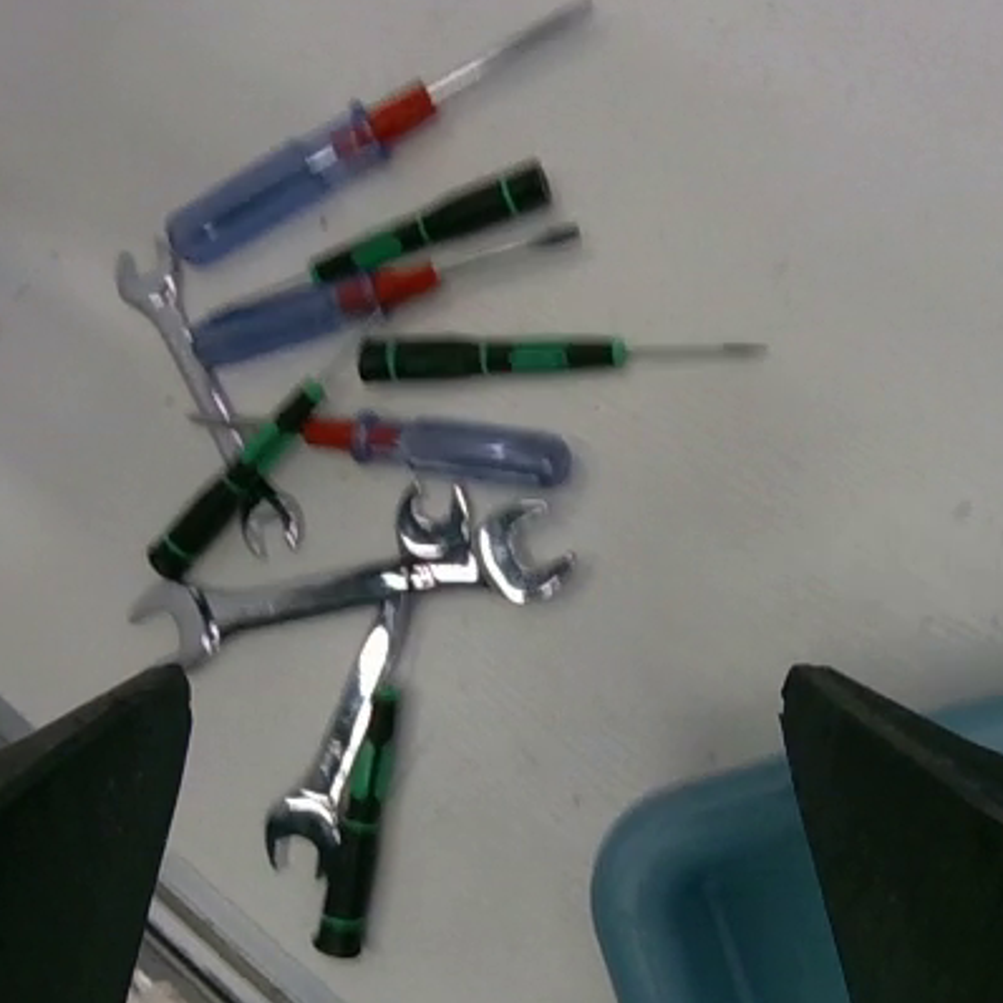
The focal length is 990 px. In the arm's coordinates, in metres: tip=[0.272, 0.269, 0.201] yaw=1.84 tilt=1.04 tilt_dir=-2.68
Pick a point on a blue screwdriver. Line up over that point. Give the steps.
Blue screwdriver: pixel (283, 182)
Spot straight below the gripper: (663, 702)
Offset right in the picture ≈ -0.138 m
Offset up in the picture ≈ 0.203 m
Picture right, in the arm's axes = (cos(yaw), sin(yaw)) = (cos(1.84), sin(1.84)) = (-0.266, 0.964)
Picture up, in the arm's axes = (-sin(yaw), cos(yaw)) = (-0.964, -0.266)
Move = offset right · picture right + offset up · picture up = -0.138 · (-0.266, 0.964) + 0.203 · (-0.964, -0.266) = (-0.159, -0.187) m
Goal = tip + move = (0.272, 0.269) + (-0.159, -0.187) = (0.113, 0.082) m
Length of the move = √((-0.159)² + (-0.187)²) = 0.245 m
Already lined up (within 0.02 m)? 0.245 ≥ 0.02, so no
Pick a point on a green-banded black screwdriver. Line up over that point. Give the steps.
Green-banded black screwdriver: pixel (389, 359)
Spot straight below the gripper: (663, 702)
Offset right in the picture ≈ -0.094 m
Offset up in the picture ≈ 0.126 m
Picture right, in the arm's axes = (cos(yaw), sin(yaw)) = (cos(1.84), sin(1.84)) = (-0.266, 0.964)
Picture up, in the arm's axes = (-sin(yaw), cos(yaw)) = (-0.964, -0.266)
Move = offset right · picture right + offset up · picture up = -0.094 · (-0.266, 0.964) + 0.126 · (-0.964, -0.266) = (-0.096, -0.124) m
Goal = tip + move = (0.272, 0.269) + (-0.096, -0.124) = (0.176, 0.145) m
Length of the move = √((-0.096)² + (-0.124)²) = 0.157 m
Already lined up (within 0.02 m)? 0.157 ≥ 0.02, so no
